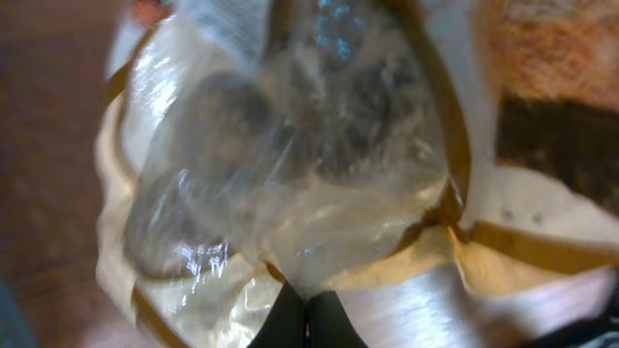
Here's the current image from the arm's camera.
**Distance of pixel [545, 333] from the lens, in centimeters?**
49.4cm

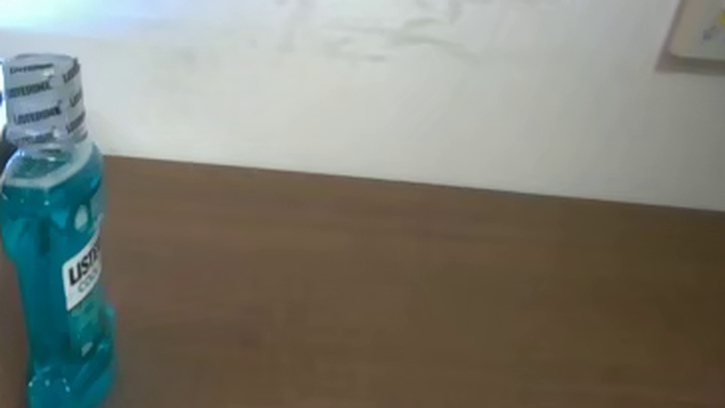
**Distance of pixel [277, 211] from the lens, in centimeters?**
55.6cm

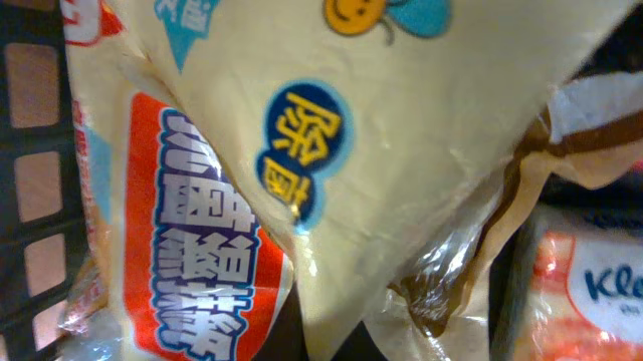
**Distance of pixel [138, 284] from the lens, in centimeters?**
11.3cm

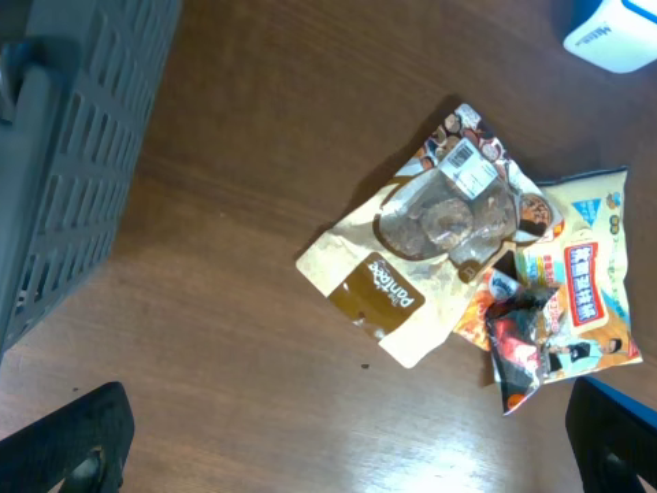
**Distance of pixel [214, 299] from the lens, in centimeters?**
42.4cm

